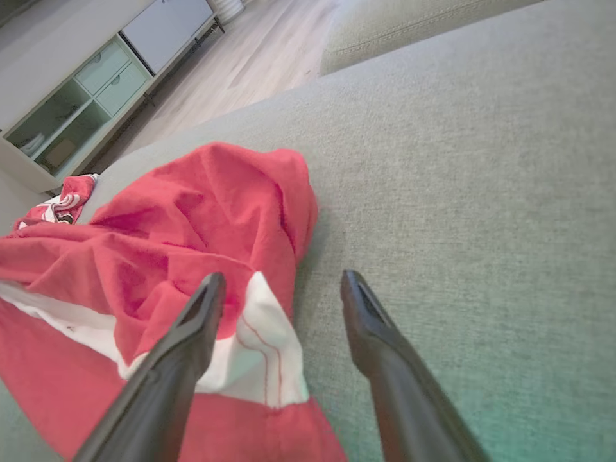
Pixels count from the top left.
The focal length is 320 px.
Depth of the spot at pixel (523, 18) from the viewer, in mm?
243 mm.

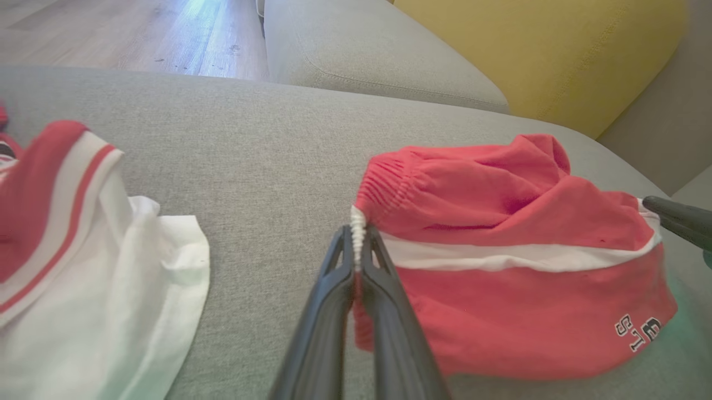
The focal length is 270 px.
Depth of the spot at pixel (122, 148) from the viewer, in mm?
193 mm.

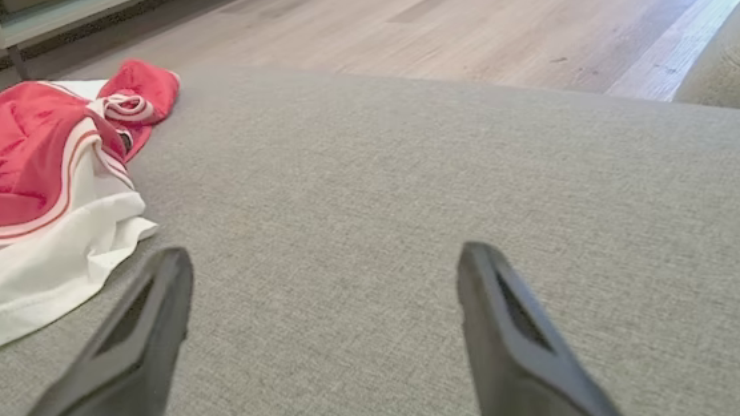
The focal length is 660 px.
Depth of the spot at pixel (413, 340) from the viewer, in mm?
236 mm.

